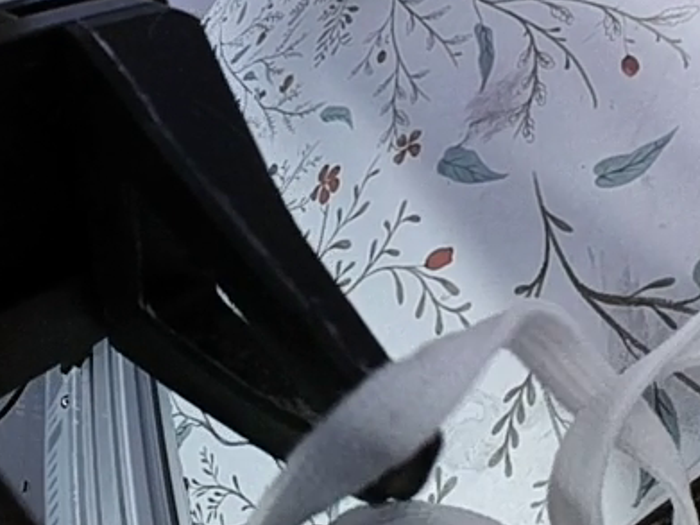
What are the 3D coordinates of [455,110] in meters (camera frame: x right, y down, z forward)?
(0.038, -0.055, 0.214)

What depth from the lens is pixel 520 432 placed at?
148 millimetres

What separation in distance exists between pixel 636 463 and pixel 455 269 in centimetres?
8.4

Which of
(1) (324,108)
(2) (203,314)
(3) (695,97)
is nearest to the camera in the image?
(2) (203,314)

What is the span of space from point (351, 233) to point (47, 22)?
0.160 meters

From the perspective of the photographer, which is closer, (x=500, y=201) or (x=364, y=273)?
(x=500, y=201)

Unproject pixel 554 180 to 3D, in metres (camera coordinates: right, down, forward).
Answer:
(0.059, -0.023, 0.169)

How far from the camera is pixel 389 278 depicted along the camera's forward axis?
0.207m

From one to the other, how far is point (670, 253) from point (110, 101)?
0.126 meters

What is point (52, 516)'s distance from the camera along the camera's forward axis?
13.91 inches

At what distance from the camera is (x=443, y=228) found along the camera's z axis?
197 millimetres

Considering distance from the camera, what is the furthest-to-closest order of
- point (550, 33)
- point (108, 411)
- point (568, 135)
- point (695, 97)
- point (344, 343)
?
1. point (108, 411)
2. point (550, 33)
3. point (568, 135)
4. point (695, 97)
5. point (344, 343)

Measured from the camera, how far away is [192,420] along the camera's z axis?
267 millimetres

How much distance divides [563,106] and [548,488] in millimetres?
111

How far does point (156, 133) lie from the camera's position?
7.5cm

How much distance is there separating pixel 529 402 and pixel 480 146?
0.289 ft

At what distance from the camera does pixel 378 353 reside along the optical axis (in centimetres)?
7.0

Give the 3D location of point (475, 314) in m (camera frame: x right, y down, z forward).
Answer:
(0.036, 0.015, 0.173)

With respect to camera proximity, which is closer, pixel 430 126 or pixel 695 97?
pixel 695 97

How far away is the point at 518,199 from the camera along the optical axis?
6.97 inches

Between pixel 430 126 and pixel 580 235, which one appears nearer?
pixel 580 235

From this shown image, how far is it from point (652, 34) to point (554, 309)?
88 mm

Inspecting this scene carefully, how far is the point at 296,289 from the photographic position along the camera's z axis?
0.231 ft
